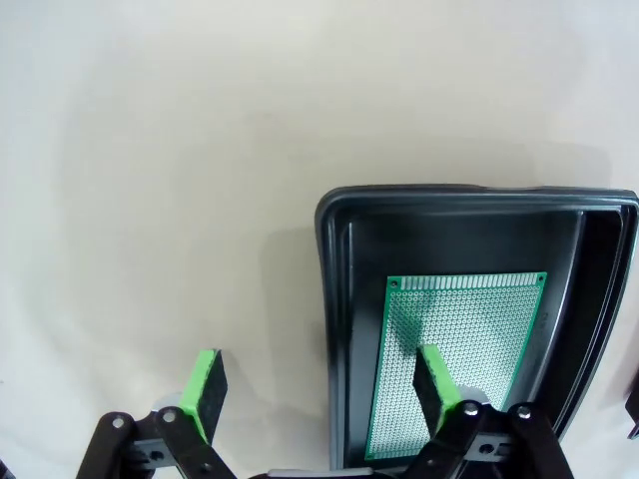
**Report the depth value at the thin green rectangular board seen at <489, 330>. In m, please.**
roughly 0.158 m

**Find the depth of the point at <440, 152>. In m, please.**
roughly 0.130 m

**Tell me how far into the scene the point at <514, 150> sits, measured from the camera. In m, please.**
roughly 0.130 m

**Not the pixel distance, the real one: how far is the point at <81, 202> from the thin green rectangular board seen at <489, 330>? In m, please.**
roughly 0.196 m

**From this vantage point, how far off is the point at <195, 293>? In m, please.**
roughly 0.146 m

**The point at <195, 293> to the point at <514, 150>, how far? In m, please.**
roughly 0.147 m

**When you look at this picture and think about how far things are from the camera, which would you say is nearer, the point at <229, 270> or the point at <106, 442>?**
the point at <106, 442>

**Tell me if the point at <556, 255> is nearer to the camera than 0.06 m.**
no

